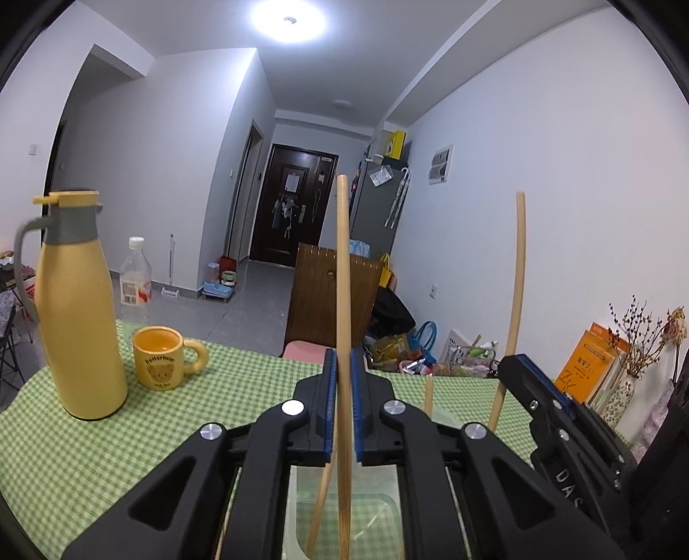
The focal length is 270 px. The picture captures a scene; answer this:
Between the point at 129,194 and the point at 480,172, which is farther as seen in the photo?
the point at 129,194

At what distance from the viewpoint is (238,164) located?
276.0 centimetres

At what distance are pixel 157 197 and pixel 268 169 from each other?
2.476 metres

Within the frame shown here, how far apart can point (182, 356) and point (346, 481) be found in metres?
0.396

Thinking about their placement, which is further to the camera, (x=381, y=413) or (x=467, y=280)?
(x=467, y=280)

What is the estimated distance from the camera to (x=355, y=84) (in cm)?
246.0

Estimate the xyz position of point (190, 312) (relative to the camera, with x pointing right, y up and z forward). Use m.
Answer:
(-1.392, -0.193, 2.145)

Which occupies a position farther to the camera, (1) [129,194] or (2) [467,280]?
(1) [129,194]

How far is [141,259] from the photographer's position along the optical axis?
39.0 cm

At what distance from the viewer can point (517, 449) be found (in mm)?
377

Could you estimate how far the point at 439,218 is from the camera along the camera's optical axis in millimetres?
1956

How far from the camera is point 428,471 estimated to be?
5.2cm

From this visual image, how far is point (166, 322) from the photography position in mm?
1856

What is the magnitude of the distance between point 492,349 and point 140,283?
4.332ft

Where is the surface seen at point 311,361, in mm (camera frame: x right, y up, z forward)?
(-126, -294, 1083)

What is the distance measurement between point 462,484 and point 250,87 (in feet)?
10.660

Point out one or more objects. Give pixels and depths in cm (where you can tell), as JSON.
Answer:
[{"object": "yellow thermos jug", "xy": [78, 310]}, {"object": "wooden chopstick", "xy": [343, 276], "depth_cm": 14.9}, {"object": "green checked tablecloth", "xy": [86, 452]}, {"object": "yellow bear mug", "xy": [159, 358], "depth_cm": 33.8}, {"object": "plastic bottle", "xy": [136, 276], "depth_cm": 38.0}, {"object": "clear plastic container", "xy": [379, 508]}]

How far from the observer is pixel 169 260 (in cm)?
227.2
